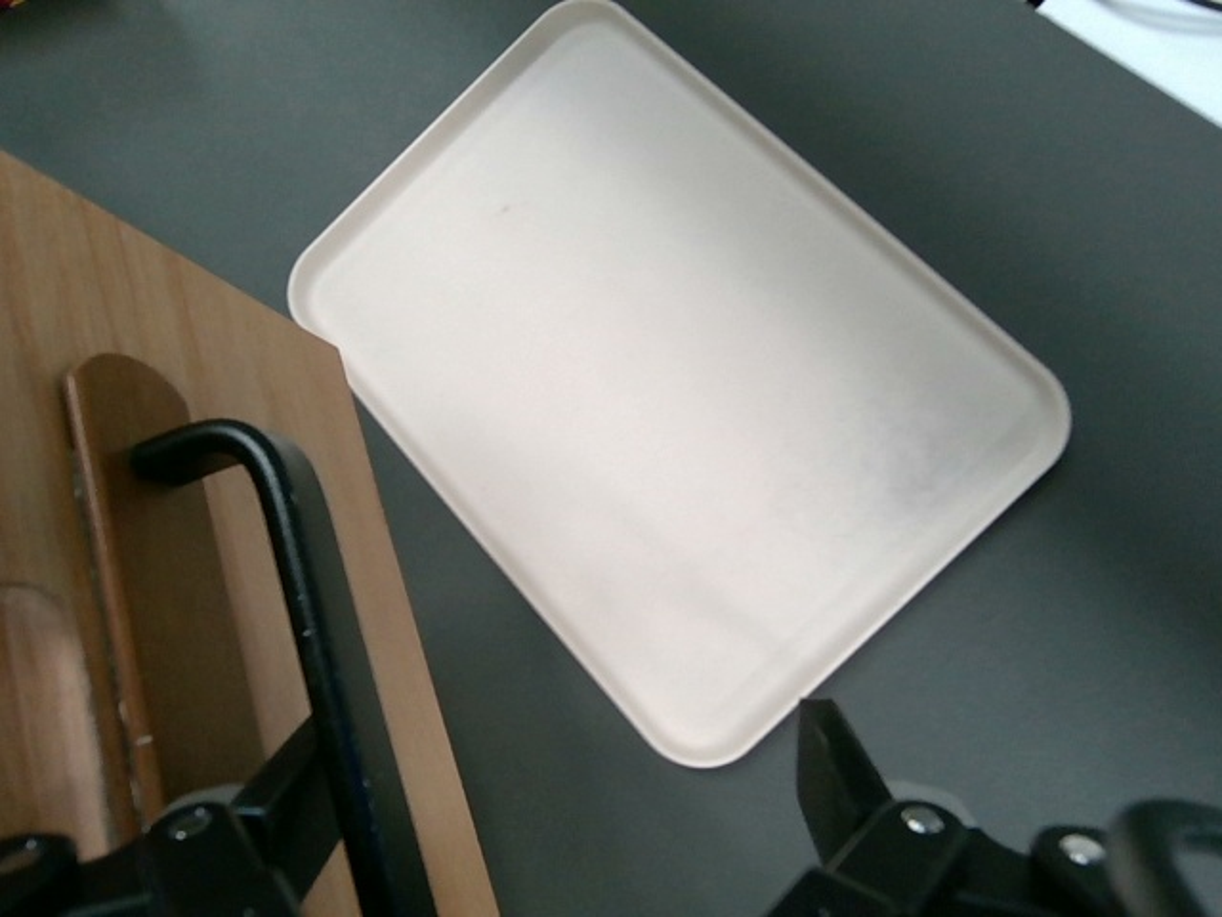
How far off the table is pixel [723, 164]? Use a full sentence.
Relative to the table, the height of pixel [723, 164] is 0.0cm.
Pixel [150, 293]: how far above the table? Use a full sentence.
Relative to the table, the height of pixel [150, 293] is 23.6cm.
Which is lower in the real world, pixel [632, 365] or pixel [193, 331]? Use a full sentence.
The one that's lower is pixel [632, 365].
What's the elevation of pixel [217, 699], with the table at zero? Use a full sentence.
Relative to the table, the height of pixel [217, 699] is 25.2cm.
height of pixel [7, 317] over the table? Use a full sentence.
Relative to the table, the height of pixel [7, 317] is 27.4cm.
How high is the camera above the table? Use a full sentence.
The camera is 39.1cm above the table.
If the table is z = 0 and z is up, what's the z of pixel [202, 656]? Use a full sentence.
Measured up from the table, pixel [202, 656] is at 25.3cm.
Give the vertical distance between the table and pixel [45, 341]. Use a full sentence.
Relative to the table, the height of pixel [45, 341] is 26.8cm.
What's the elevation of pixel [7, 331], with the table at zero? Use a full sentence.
Measured up from the table, pixel [7, 331] is at 27.5cm.
